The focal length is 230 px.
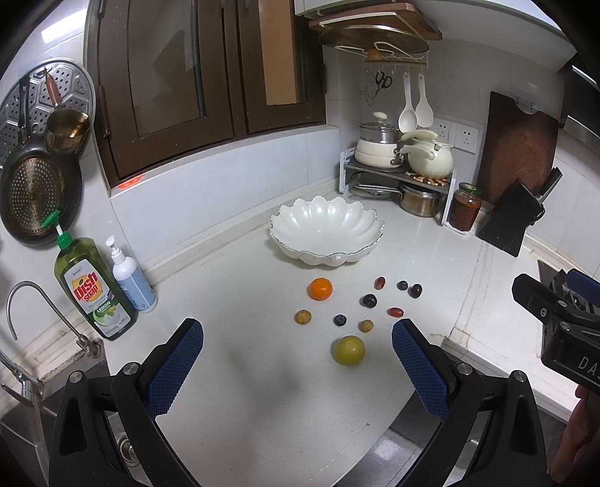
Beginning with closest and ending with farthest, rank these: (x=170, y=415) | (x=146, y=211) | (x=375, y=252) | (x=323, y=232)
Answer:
1. (x=170, y=415)
2. (x=146, y=211)
3. (x=375, y=252)
4. (x=323, y=232)

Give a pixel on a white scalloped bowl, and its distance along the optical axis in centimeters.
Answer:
[326, 229], 63.8 centimeters

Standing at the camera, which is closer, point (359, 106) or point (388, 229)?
point (388, 229)

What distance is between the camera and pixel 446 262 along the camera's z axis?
1.672 ft

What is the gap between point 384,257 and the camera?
1.766 ft

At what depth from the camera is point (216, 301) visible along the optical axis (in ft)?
1.504

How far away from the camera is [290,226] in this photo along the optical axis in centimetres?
62.0

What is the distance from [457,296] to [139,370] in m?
0.547

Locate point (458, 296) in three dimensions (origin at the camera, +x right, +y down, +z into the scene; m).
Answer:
(0.361, 0.094, 0.418)

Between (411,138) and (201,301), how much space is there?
2.479 feet

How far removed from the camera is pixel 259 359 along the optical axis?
1.150 ft

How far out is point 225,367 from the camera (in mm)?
338

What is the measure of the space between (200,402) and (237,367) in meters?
0.090

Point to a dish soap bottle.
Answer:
(93,289)

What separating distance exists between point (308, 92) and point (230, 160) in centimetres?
41.1

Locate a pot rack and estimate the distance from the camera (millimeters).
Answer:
(402, 168), 687 millimeters

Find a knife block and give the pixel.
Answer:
(513,221)

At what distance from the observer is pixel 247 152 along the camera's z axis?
1.829 feet

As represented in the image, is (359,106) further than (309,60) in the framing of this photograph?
Yes

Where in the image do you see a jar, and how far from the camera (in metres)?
[464, 212], 0.570 metres

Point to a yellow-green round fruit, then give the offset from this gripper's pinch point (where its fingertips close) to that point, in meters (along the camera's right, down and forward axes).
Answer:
(348, 349), offset (0.077, 0.109, 0.189)

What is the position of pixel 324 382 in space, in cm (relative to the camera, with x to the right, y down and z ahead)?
(4.2, 19.7, 31.4)

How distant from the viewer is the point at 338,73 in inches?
24.78
